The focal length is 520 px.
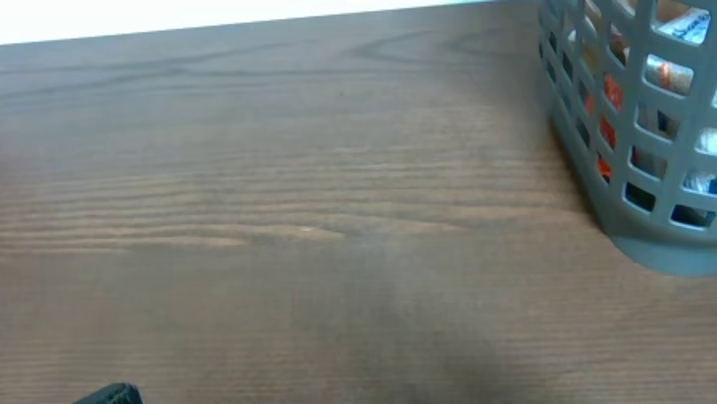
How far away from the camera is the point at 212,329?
28.6 centimetres

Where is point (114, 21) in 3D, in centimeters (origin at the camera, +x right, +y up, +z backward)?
(-27.4, 20.3, -61.7)

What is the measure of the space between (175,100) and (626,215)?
0.390m

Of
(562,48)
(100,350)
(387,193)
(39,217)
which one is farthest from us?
(39,217)

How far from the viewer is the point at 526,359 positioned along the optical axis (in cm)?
24.7

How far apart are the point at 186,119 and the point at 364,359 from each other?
29.0cm

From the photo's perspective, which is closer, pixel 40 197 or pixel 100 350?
pixel 100 350

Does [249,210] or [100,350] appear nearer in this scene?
[100,350]

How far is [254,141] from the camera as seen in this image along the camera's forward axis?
1.380 feet

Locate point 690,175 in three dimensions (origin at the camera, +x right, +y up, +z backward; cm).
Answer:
(15.3, 1.2, -22.9)

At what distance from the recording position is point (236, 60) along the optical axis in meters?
0.535

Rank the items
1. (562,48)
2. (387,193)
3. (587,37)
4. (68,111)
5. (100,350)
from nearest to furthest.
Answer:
(587,37) < (100,350) < (562,48) < (387,193) < (68,111)

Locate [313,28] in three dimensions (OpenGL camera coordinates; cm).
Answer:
(-4.7, 18.6, -57.2)

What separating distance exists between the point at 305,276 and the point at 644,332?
185 millimetres

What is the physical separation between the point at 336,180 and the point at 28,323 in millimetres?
204

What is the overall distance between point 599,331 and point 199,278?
22.6 cm

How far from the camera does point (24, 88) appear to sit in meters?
0.540

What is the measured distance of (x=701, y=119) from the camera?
0.203 metres

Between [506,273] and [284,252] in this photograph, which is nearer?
[506,273]

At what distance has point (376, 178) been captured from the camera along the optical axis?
36.7 cm

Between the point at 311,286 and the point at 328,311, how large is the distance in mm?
22

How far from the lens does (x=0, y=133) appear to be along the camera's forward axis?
1.569 feet

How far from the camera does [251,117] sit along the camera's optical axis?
0.449 m
